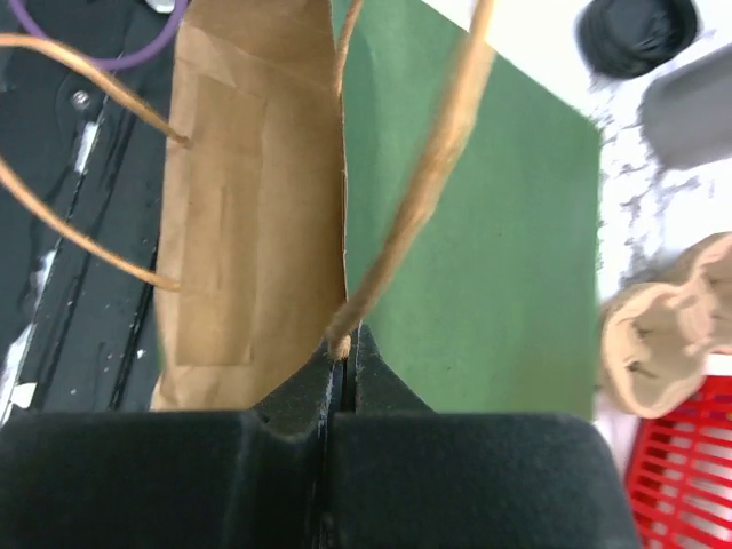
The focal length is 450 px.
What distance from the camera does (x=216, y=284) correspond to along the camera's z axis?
0.222 metres

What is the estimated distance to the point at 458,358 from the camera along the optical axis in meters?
0.209

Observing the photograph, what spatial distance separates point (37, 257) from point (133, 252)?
2.32 inches

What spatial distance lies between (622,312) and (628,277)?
0.329 ft

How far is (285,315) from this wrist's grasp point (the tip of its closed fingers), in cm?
9.6

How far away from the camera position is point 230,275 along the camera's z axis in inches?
8.91

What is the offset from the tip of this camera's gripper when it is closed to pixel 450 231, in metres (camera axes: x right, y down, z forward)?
(0.044, -0.041, 0.064)

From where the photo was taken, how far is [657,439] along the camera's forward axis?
0.422 m

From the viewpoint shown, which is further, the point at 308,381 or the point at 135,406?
the point at 135,406

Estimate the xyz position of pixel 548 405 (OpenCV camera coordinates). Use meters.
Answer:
(0.106, 0.076, 0.265)

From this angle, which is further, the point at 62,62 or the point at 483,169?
the point at 62,62

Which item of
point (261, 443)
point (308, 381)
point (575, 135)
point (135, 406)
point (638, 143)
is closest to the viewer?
point (261, 443)

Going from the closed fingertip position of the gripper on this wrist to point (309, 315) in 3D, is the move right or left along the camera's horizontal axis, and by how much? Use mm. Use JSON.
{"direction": "left", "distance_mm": 26}

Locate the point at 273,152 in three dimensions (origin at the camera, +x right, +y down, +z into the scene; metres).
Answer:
(-0.051, -0.067, 0.242)

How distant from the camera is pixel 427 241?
0.204 meters

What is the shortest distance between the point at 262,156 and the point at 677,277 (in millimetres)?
386

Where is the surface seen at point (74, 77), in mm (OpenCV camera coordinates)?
(-207, -140, 312)

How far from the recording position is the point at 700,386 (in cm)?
40.0

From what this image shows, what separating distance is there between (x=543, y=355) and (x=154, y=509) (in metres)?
0.259

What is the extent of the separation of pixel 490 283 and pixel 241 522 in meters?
0.205

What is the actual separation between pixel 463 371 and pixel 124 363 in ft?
0.800

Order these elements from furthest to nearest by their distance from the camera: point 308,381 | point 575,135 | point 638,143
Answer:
1. point 638,143
2. point 575,135
3. point 308,381

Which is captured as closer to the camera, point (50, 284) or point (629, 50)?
point (50, 284)

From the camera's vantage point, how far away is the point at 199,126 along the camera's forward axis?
22.5 cm

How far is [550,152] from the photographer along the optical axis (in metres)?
0.273

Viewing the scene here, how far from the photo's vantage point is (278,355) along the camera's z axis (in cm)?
23.4

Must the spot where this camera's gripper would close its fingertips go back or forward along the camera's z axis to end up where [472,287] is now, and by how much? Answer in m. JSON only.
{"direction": "forward", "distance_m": 0.070}
